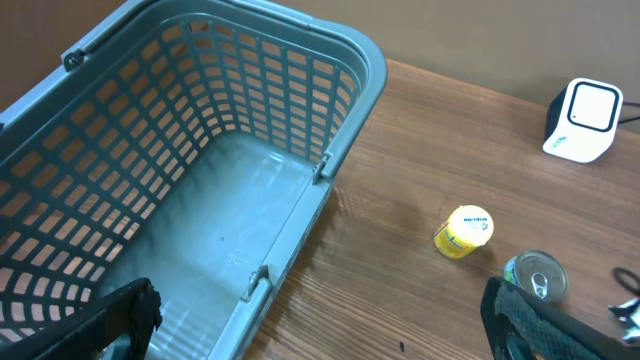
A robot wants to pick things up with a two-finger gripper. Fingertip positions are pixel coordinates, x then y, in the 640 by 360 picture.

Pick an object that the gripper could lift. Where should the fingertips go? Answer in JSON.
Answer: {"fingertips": [[444, 211], [486, 251]]}

